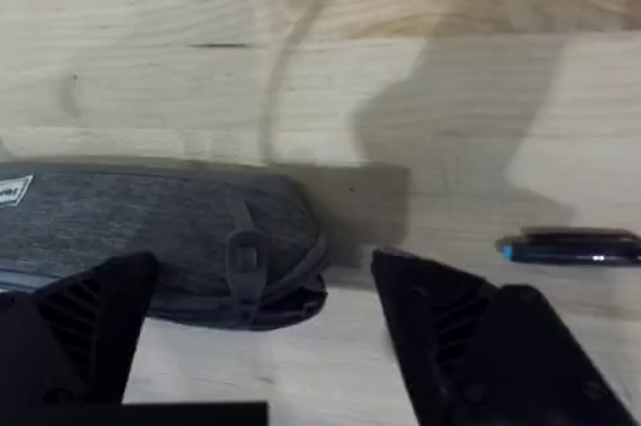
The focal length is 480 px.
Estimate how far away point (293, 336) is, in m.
0.302
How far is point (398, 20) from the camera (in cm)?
22.5
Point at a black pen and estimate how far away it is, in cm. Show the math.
Pixel: (588, 246)
Edges: (584, 264), (585, 227)
Size in pixels = √((585 - 584)² + (264 - 227)²) = 37 px
Physical size ≈ 1.8 cm
Depth = focal length × physical size / size in pixels = 480 × 1.8 / 37 = 23.4 cm
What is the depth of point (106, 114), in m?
0.285
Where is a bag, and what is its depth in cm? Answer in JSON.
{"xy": [126, 235], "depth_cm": 23.1}
